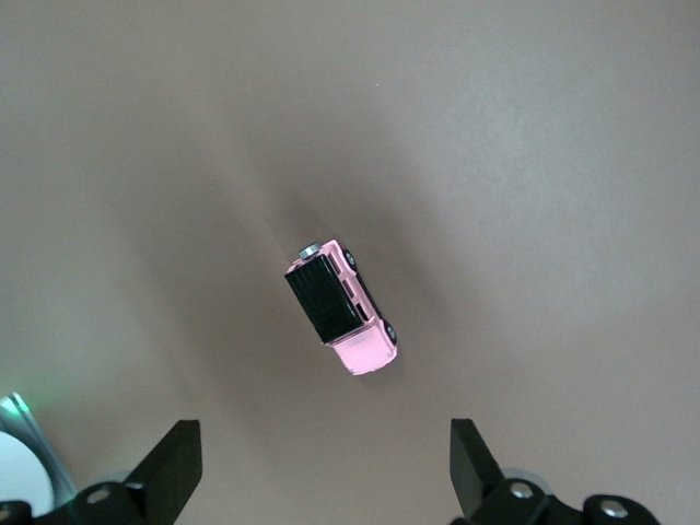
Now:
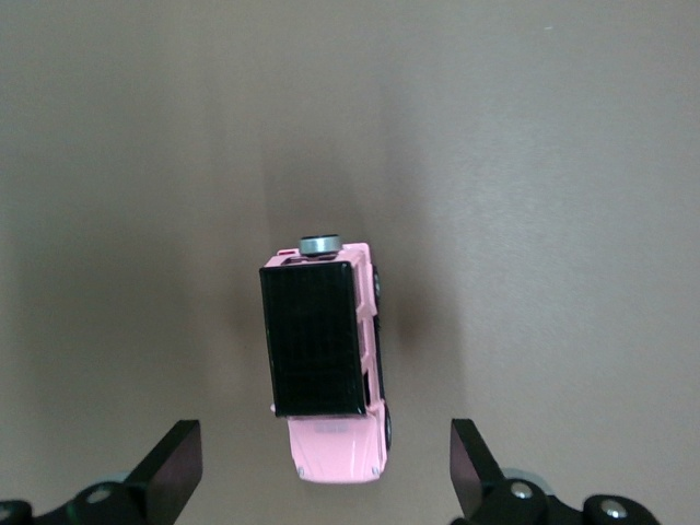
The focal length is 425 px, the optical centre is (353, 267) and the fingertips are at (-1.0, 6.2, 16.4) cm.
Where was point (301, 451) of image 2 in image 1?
[347, 360]
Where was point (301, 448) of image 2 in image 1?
[347, 358]
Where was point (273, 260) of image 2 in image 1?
[290, 268]
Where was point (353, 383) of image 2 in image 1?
[352, 312]
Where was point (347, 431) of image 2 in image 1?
[364, 339]
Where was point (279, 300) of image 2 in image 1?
[299, 286]
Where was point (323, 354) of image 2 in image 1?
[330, 303]
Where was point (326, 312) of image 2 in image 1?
[322, 282]
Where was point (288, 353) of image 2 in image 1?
[314, 310]
